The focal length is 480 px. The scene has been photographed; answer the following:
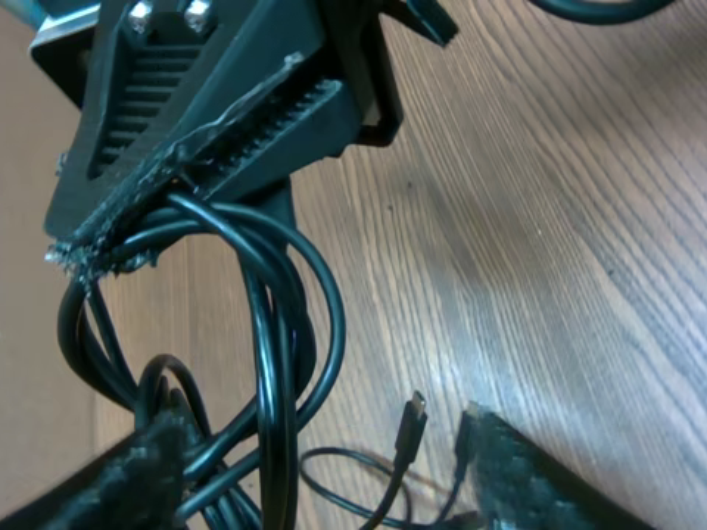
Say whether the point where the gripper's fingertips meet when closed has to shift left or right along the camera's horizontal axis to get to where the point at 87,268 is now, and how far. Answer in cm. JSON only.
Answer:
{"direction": "left", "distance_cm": 5.6}

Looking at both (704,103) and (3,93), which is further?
(3,93)

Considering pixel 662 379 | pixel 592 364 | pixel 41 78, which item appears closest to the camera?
pixel 662 379

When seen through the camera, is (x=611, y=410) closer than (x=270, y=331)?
No

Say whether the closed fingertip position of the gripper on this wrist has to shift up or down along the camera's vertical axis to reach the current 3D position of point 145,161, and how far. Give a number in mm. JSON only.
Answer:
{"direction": "up", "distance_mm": 57}

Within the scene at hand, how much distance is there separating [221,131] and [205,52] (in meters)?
0.018

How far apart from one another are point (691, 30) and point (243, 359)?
1.466ft

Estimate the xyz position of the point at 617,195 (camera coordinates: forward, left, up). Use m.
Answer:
(0.339, -0.185, 0.049)

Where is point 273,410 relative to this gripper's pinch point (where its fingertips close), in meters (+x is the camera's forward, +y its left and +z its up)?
(0.018, 0.015, -0.001)

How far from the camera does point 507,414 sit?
33.4 centimetres

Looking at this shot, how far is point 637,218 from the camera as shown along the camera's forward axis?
0.329 m

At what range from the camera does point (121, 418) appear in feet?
1.696

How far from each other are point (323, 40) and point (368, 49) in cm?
3.0

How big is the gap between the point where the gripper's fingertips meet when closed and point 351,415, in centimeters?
30.7

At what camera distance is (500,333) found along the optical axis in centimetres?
35.1

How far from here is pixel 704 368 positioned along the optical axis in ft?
0.948

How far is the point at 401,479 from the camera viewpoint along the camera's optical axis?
0.348 metres

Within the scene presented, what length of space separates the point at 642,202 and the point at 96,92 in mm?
337

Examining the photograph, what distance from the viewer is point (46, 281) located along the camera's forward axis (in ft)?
1.825

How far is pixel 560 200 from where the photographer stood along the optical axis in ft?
1.172

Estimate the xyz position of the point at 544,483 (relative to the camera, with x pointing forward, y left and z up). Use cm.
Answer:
(6.7, -2.6, -3.0)

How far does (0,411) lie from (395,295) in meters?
0.412

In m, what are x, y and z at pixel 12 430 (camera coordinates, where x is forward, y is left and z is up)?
(0.466, 0.344, -0.167)

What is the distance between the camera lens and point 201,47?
118 mm

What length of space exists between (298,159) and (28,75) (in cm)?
71.6

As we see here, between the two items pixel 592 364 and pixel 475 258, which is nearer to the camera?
pixel 592 364

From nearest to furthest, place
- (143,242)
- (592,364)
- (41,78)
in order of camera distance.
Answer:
(143,242), (592,364), (41,78)
